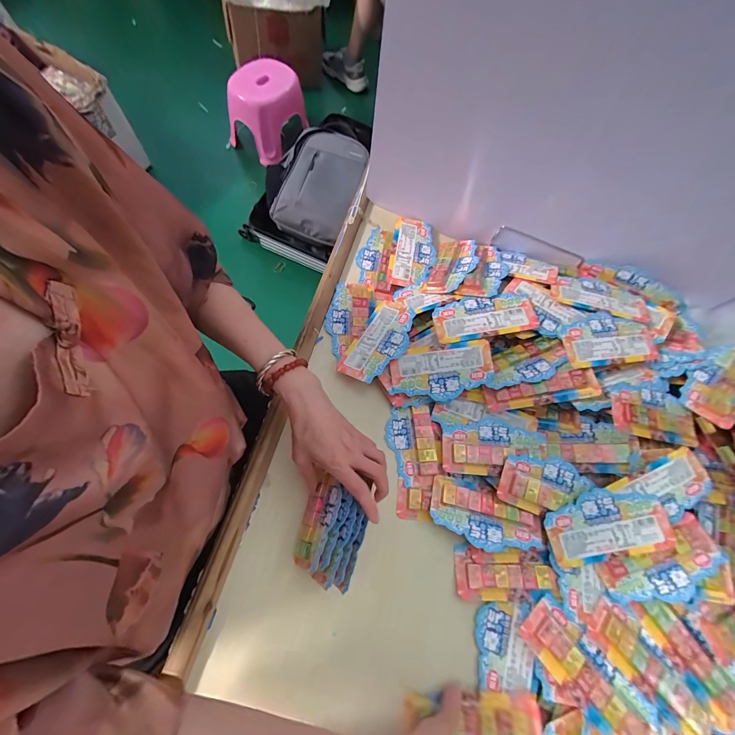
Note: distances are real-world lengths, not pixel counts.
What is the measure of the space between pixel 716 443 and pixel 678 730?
1.141 feet

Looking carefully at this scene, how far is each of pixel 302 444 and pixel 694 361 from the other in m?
0.578

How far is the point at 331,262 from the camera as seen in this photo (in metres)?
0.548

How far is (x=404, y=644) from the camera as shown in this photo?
1.314 feet

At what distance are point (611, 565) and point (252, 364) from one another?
1.644 feet

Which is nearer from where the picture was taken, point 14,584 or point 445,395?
point 14,584

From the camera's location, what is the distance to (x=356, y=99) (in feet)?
5.457

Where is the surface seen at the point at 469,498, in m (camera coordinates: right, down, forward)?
(0.136, 0.176, 0.442)

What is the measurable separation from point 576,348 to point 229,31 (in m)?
2.020

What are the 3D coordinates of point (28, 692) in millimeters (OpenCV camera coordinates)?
(-176, 168, 171)

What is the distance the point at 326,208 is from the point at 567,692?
4.301 ft

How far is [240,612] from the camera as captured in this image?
1.261 ft

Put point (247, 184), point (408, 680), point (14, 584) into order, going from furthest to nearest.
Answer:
1. point (247, 184)
2. point (408, 680)
3. point (14, 584)

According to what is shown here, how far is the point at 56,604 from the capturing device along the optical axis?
185 millimetres

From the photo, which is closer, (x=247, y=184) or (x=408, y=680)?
(x=408, y=680)

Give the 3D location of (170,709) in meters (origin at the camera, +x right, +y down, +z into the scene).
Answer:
(-0.148, 0.256, 0.247)

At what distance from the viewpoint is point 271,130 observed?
4.443 feet

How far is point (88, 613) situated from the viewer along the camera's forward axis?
0.662ft

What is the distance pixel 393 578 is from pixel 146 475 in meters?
0.339

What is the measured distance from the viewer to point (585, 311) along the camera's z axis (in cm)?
49.0

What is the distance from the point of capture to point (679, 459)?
419mm

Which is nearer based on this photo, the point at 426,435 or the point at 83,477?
the point at 83,477

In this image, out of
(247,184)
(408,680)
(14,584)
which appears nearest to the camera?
(14,584)
